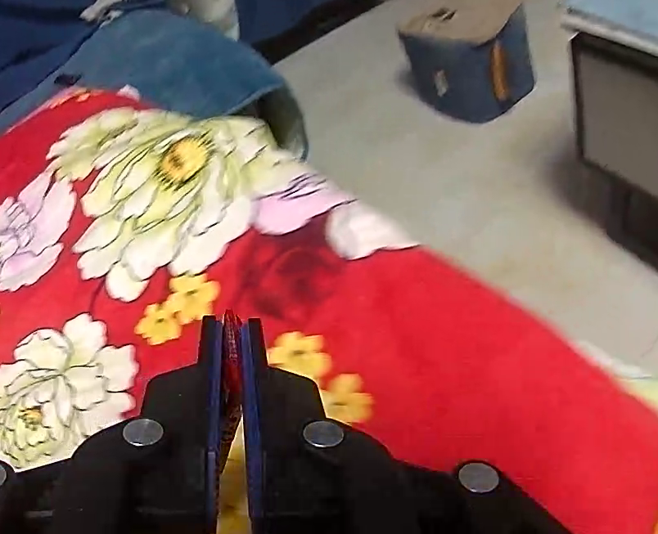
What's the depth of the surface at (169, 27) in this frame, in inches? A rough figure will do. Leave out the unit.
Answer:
39
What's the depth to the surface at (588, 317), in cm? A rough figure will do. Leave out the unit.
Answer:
78
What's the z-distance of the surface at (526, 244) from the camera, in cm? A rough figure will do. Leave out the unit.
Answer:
92
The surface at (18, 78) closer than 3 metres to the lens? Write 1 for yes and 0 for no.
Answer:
1
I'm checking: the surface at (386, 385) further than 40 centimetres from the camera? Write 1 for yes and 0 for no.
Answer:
0
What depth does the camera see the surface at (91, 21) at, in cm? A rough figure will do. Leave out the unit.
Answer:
126
